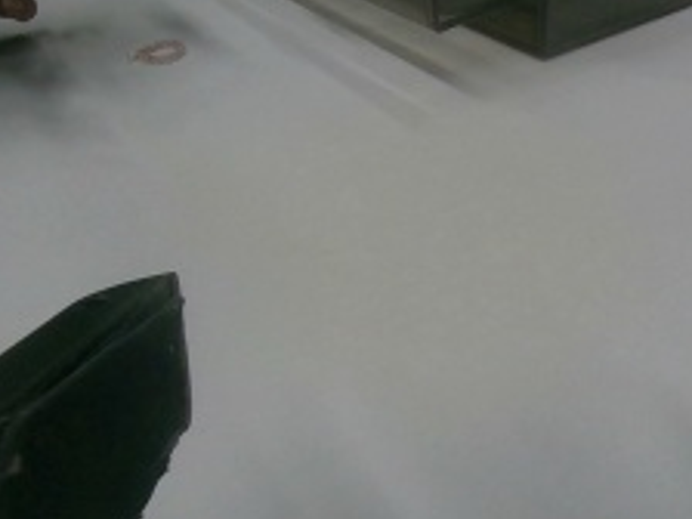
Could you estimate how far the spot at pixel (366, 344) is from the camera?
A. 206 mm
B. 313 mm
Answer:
A.
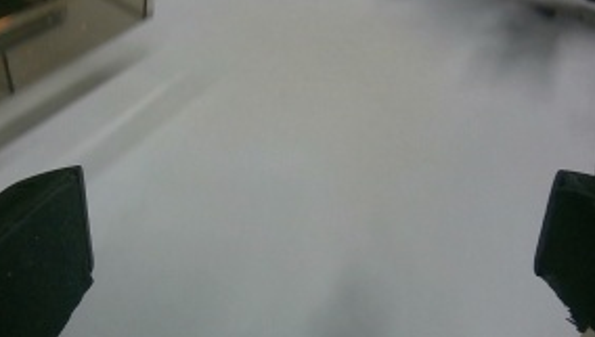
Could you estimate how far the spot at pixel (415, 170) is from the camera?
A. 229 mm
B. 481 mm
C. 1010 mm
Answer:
A.
